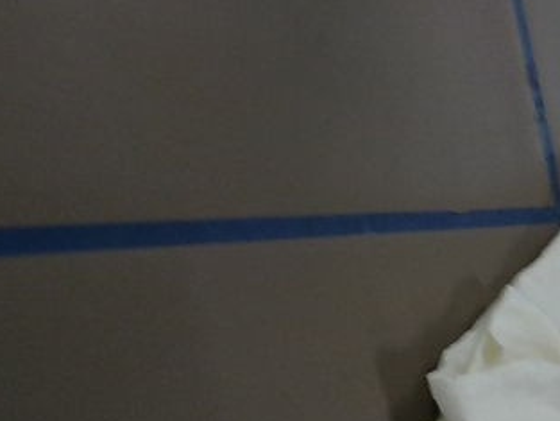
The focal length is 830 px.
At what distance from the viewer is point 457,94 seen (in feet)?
1.535

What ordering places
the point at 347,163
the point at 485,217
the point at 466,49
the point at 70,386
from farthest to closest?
the point at 466,49, the point at 485,217, the point at 347,163, the point at 70,386

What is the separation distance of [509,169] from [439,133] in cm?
5.3

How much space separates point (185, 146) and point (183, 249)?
0.156ft

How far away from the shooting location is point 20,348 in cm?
29.2

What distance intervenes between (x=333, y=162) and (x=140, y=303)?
0.120 meters

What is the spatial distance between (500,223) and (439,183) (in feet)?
0.140

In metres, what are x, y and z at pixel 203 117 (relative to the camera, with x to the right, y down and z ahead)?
(-0.034, -0.041, 0.366)

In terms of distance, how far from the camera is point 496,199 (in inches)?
17.96

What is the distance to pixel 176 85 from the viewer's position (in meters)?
0.364

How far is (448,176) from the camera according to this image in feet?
1.460

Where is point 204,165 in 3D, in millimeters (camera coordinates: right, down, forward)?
(-32, -19, 356)

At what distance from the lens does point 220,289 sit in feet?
1.128

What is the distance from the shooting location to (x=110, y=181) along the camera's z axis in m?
0.327

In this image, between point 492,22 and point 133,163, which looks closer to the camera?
point 133,163

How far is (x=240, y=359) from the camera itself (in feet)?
1.110

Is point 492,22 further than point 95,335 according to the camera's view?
Yes

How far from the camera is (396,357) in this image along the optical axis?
393 mm

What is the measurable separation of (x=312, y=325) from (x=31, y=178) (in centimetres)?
13.6

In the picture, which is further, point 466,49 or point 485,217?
point 466,49

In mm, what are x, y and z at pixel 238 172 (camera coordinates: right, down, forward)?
(-18, -16, 366)

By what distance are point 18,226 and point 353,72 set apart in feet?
0.639

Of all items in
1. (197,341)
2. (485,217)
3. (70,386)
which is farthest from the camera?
(485,217)
